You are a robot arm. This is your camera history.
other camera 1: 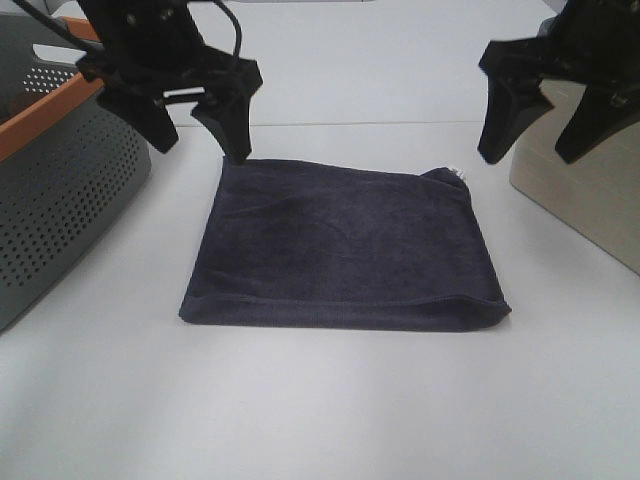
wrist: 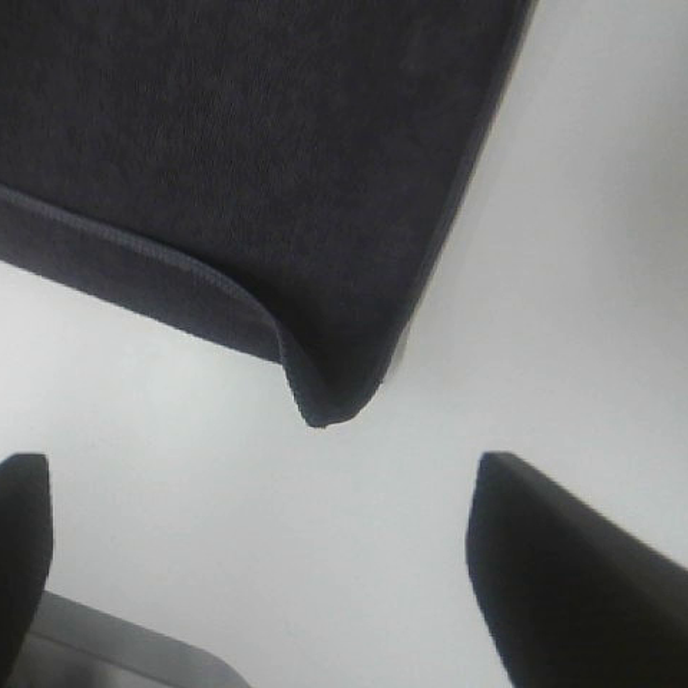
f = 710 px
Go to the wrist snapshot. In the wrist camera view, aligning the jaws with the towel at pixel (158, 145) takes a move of 41 mm to the left and 30 mm up.
